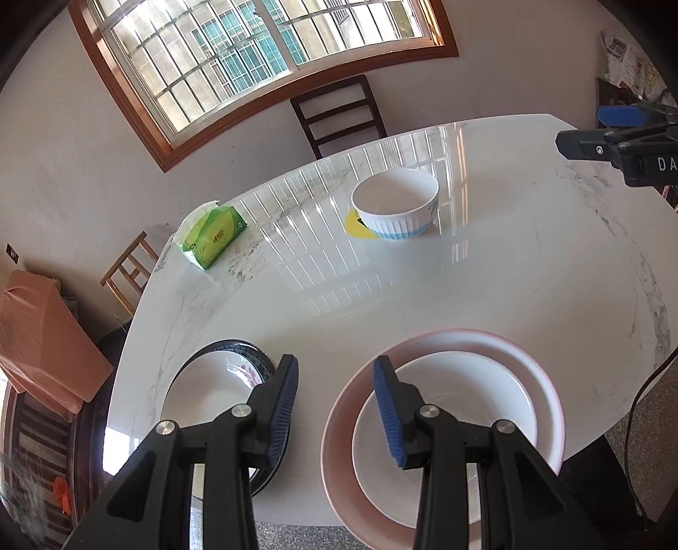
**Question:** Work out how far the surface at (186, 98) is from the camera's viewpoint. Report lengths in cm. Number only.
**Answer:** 89.7

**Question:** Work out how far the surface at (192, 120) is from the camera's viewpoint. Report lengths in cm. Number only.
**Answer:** 99.9

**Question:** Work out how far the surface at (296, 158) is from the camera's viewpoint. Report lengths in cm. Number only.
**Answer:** 109.1

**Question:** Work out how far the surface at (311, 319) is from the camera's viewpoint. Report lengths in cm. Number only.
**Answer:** 31.2

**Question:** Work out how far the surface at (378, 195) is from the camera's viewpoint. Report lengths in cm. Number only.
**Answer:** 35.4

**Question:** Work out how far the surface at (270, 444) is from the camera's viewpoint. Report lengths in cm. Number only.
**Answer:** 6.9

